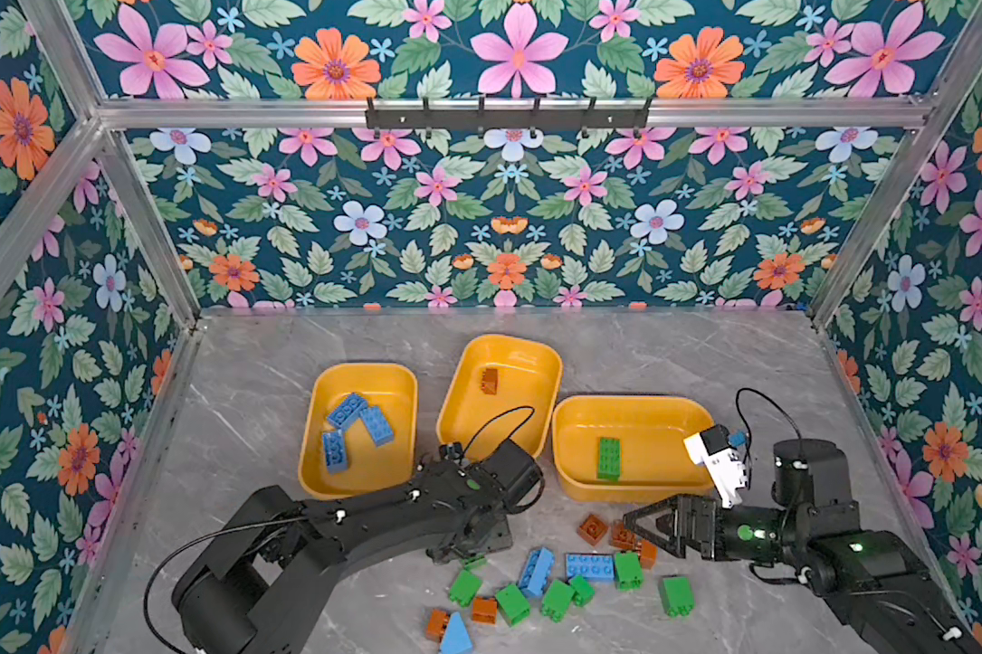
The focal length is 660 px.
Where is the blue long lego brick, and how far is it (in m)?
(355, 403), 1.064 m
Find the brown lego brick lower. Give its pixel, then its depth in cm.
(485, 609), 87.5 cm
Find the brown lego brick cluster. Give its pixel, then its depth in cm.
(592, 528), 94.2 cm
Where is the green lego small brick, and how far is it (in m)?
(558, 596), 0.865 m
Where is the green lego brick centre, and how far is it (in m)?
(627, 566), 0.896 m
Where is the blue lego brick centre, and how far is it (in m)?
(537, 562), 0.894 m
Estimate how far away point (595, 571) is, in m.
0.896
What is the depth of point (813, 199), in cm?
108.1
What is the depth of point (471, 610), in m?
0.869
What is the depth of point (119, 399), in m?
1.057
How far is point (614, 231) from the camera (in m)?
1.131
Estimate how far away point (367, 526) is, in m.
0.538
